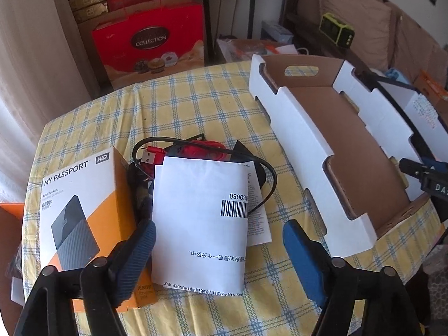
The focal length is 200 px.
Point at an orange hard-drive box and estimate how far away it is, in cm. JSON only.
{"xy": [87, 214], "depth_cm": 13.5}
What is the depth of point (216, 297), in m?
0.14
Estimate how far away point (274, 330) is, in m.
0.12
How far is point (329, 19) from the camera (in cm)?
45.9
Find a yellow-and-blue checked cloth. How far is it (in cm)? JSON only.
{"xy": [255, 334], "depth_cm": 12.3}
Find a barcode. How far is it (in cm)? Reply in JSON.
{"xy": [232, 208], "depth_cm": 14.8}
